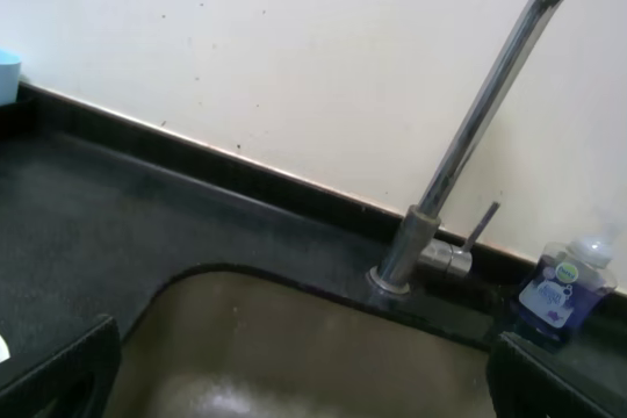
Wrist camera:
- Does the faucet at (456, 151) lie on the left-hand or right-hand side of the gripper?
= right
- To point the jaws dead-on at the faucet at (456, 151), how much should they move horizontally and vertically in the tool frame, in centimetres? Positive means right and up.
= [14.2, -4.6]
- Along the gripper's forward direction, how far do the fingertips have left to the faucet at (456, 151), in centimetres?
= 28.5
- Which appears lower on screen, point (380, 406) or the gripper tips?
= point (380, 406)
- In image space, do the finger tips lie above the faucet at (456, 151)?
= no
